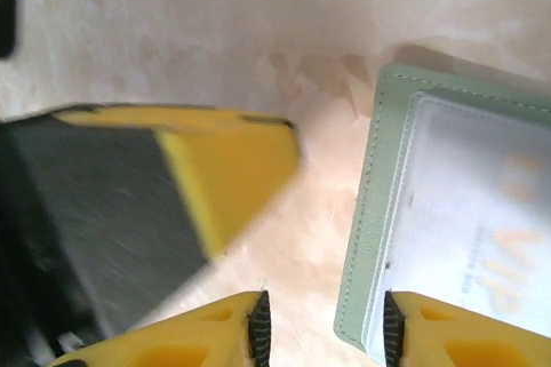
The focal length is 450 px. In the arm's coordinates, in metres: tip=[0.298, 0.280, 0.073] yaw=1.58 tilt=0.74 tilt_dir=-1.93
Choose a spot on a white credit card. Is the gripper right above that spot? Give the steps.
White credit card: at (516, 218)
Spot straight below the gripper: (456, 226)
Gap right in the picture ~ 0.018 m
Gap up in the picture ~ 0.007 m
Picture right, in the arm's axes = (cos(yaw), sin(yaw)) = (cos(1.58), sin(1.58)) = (-0.009, 1.000)
Picture up, in the arm's axes = (-sin(yaw), cos(yaw)) = (-1.000, -0.009)
Move = gap right * picture right + gap up * picture up = 0.018 * (-0.009, 1.000) + 0.007 * (-1.000, -0.009) = (-0.007, 0.018) m
New position = tip + move = (0.298, 0.280) + (-0.007, 0.018) = (0.291, 0.298) m
Length of the move = sqrt((-0.007)**2 + 0.018**2) = 0.019 m
Lined up (within 0.02 m)? 0.019 < 0.02, so yes
